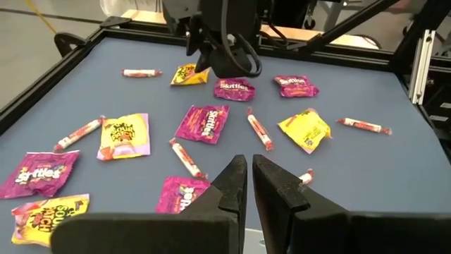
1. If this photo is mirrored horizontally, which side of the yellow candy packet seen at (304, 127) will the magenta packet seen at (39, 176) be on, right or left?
Right
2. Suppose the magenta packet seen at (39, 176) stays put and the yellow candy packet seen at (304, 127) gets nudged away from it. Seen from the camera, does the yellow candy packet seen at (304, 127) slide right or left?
Right
